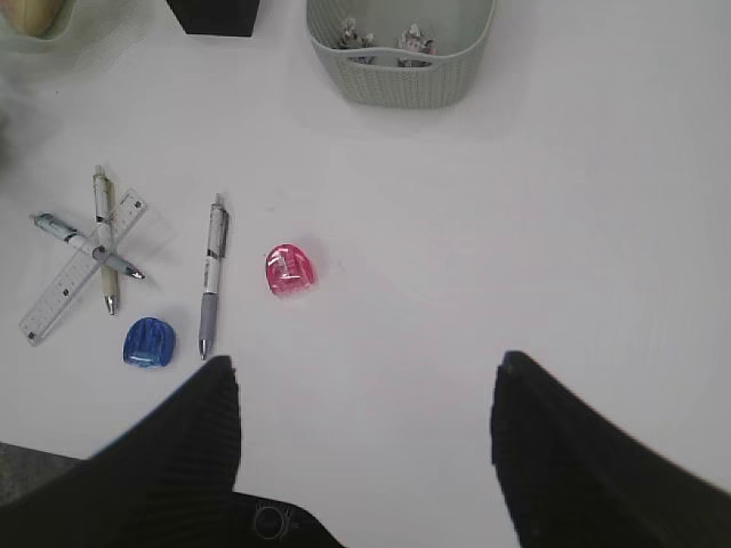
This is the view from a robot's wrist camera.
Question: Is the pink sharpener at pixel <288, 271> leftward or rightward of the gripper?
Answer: Left.

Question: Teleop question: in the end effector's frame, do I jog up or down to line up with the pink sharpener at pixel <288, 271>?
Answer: Down.

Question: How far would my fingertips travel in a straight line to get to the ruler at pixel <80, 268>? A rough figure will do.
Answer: 45 centimeters.

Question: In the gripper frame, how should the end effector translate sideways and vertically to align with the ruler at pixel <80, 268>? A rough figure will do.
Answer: 24 centimeters left; 14 centimeters down.

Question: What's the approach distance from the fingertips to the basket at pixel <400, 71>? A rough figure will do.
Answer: 37 centimeters.

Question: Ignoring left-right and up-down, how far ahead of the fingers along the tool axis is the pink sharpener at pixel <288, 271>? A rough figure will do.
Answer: 32 centimeters.

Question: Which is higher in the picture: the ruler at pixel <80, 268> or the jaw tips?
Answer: The ruler at pixel <80, 268>.

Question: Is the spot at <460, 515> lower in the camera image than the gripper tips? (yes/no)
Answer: Yes.

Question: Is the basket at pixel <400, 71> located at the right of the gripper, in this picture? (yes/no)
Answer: Yes.

